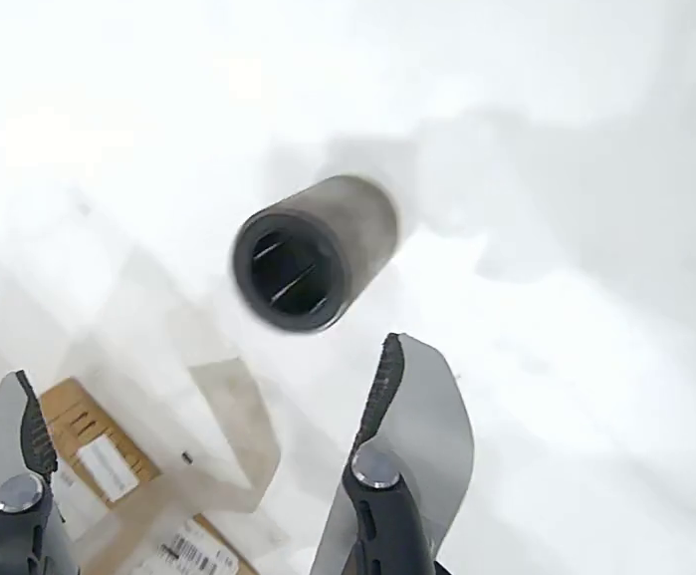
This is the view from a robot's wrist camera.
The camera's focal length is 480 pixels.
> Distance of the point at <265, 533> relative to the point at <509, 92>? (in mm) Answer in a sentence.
The segment joining the point at <509, 92> and the point at <265, 533> has a length of 318 mm.
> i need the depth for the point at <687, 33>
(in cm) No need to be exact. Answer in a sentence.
Seen from the camera, the point at <687, 33> lies at a depth of 19 cm.
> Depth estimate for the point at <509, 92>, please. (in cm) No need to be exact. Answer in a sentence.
The z-distance from the camera to the point at <509, 92> is 21 cm.
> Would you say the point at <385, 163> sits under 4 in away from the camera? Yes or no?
no
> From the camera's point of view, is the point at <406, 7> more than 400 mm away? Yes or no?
no
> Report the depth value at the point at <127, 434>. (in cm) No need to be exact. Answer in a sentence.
The point at <127, 434> sits 36 cm from the camera.
